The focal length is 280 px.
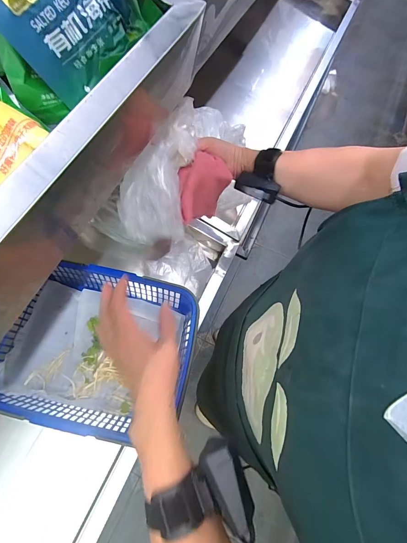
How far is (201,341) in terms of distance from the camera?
4.545 ft

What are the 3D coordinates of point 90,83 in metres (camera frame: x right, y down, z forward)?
(-0.113, -0.185, 0.254)

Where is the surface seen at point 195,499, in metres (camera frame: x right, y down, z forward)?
(-0.010, 0.206, 0.261)

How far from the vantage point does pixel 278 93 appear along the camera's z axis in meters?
1.426

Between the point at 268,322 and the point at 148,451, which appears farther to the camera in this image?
the point at 268,322

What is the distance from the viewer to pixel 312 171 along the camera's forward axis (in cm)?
42.2

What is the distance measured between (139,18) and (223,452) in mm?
426

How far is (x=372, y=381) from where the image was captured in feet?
0.531

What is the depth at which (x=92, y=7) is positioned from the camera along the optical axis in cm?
21.8

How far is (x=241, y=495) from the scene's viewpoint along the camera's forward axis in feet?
0.845

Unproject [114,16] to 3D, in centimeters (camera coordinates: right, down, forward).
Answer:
(-8.2, -23.3, 23.3)

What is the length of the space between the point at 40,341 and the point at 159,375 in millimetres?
364

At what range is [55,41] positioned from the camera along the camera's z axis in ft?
0.713

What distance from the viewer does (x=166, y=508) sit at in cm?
25.0

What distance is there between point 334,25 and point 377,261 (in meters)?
1.500

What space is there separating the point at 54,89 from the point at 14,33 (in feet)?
0.146

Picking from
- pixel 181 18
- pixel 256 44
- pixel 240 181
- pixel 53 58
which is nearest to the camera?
pixel 53 58

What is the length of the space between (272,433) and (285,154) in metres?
0.405

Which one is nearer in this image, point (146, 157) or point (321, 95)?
point (146, 157)

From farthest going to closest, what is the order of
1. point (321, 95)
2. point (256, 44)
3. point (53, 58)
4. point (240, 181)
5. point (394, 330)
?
point (321, 95)
point (256, 44)
point (240, 181)
point (53, 58)
point (394, 330)

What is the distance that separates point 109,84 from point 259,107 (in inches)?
60.41

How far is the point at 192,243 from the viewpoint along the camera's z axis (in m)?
0.690
